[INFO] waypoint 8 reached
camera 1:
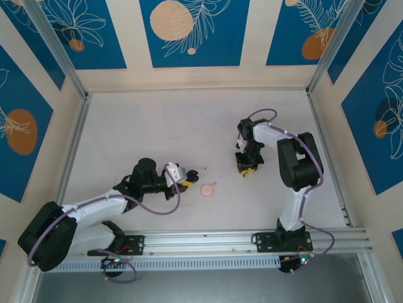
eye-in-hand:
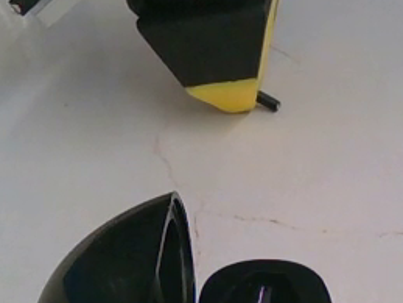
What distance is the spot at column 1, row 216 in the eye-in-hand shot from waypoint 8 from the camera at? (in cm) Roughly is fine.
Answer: ~29 centimeters
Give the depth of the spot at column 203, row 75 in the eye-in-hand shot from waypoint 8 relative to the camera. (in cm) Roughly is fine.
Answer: ~29 centimeters
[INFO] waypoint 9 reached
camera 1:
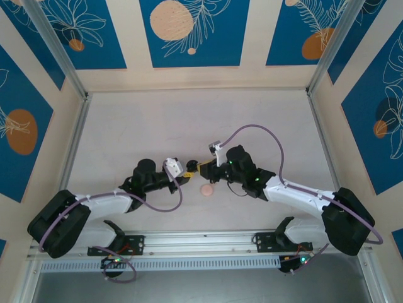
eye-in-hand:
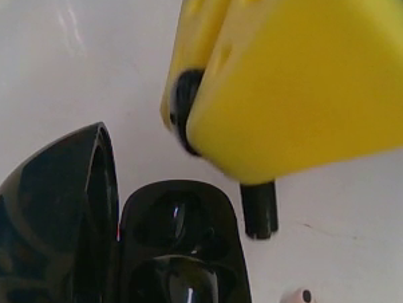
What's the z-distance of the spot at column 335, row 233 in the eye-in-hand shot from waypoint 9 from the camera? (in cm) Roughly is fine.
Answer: ~26 centimeters
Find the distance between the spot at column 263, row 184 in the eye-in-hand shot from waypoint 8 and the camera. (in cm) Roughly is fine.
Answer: ~29 centimeters
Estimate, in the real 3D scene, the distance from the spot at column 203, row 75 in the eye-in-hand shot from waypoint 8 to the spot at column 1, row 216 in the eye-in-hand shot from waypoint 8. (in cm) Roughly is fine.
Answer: ~11 centimeters
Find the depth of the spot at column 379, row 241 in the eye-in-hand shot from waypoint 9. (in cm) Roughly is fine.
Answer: ~26 centimeters
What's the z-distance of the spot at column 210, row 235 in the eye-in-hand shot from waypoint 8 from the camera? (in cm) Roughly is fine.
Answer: ~27 centimeters
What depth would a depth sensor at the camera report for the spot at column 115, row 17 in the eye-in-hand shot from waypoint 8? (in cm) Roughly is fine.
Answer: ~41 centimeters
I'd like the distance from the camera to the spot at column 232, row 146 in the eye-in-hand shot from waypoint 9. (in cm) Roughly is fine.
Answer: ~8 centimeters
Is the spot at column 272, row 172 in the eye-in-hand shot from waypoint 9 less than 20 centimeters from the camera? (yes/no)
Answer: yes
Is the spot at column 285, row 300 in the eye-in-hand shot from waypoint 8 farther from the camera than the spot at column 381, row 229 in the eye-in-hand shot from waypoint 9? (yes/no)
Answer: no
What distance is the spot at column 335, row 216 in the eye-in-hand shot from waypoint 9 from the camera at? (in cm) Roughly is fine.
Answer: ~27 centimeters
